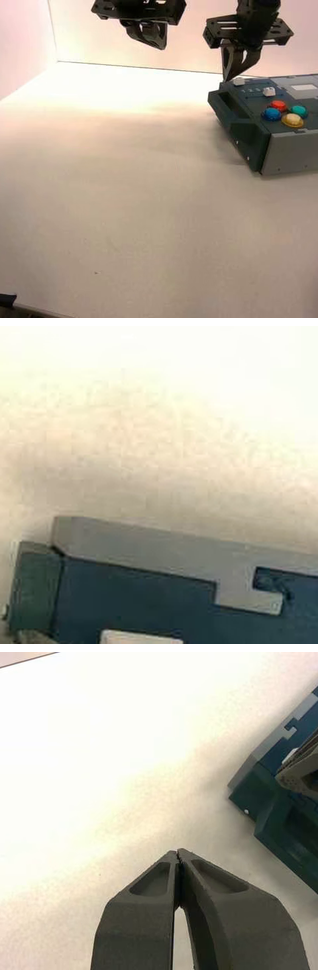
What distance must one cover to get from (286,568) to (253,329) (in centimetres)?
12.2

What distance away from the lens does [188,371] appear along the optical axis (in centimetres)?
26.3

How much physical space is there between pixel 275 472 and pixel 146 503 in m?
0.049

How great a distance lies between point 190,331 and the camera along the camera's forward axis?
0.865ft

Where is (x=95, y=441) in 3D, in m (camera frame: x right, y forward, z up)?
(-0.024, 0.254, 0.016)

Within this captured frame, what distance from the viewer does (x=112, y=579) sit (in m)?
0.165

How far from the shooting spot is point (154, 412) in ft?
0.851

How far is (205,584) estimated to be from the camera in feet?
0.560

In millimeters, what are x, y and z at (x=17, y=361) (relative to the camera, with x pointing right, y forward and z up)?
(-53, 250, 47)

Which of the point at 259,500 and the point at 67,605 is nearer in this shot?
the point at 67,605

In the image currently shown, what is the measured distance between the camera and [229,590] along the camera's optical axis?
0.171 meters

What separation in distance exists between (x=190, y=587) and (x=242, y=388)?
0.383ft

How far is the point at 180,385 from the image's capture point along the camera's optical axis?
0.860 ft

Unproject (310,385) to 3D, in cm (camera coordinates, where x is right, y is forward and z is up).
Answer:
(5.4, 27.2, 3.6)

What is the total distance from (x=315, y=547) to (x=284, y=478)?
0.092 feet

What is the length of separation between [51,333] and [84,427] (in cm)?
3.8

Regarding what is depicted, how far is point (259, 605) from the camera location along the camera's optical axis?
17.2cm

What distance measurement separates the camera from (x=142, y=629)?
166mm

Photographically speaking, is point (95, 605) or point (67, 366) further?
point (67, 366)

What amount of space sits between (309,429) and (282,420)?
0.034 ft
